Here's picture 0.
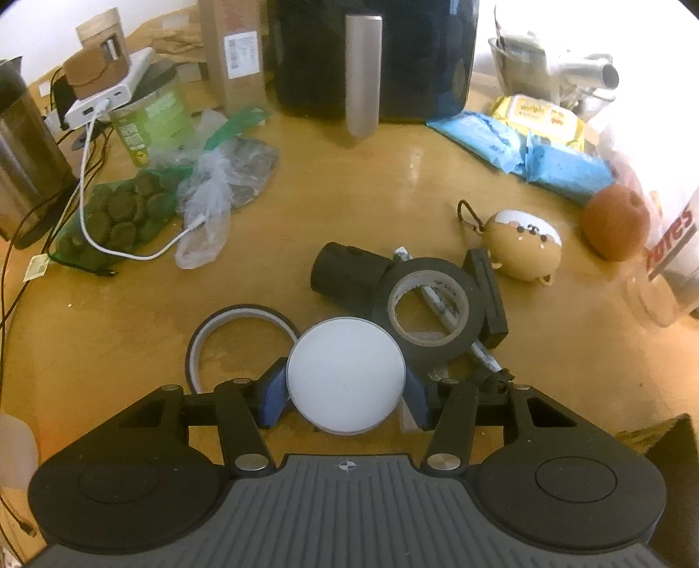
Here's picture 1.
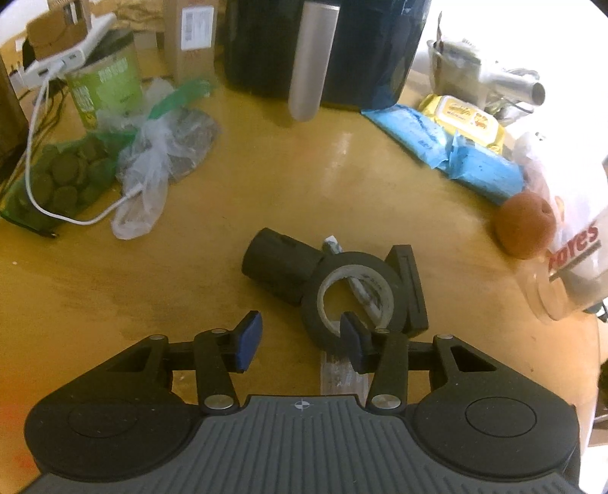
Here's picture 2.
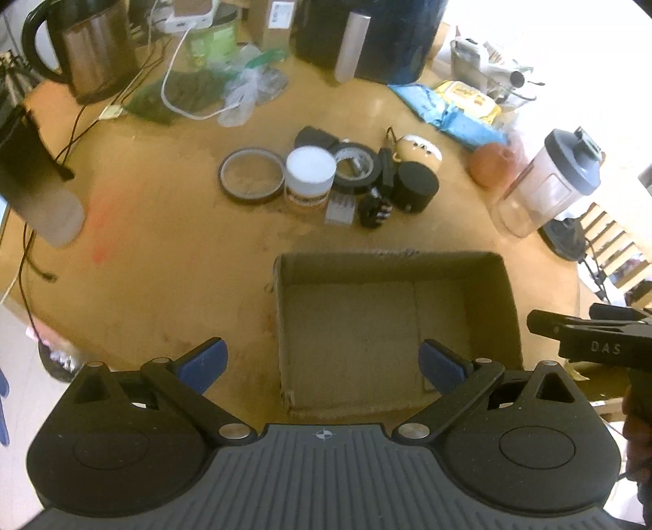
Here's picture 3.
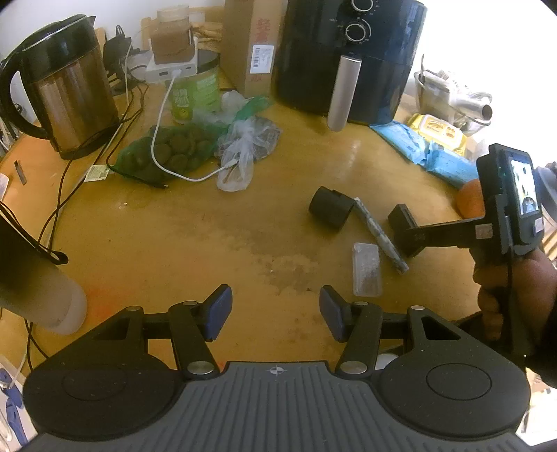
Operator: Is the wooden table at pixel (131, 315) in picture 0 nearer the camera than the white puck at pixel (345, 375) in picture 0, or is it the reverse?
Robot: white puck
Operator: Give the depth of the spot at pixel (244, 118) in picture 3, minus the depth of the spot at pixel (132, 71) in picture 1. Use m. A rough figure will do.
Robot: 0.14
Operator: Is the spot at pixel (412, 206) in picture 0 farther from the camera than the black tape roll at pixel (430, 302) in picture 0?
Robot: Yep
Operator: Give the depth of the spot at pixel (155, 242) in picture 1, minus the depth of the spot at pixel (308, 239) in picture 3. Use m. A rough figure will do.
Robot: -0.10
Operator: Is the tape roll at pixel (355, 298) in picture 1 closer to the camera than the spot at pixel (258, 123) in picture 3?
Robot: Yep
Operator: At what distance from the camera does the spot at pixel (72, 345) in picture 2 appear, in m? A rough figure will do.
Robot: 0.25
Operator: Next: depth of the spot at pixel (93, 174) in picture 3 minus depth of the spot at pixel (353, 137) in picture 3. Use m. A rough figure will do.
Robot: -0.12
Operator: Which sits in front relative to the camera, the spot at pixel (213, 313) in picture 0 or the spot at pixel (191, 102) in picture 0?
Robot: spot at pixel (213, 313) in picture 0
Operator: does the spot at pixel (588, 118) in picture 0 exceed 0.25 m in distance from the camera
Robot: Yep
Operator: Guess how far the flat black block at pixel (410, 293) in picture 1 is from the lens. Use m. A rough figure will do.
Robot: 0.19
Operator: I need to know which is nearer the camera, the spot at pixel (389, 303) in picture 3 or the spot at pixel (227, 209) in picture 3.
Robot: spot at pixel (389, 303) in picture 3
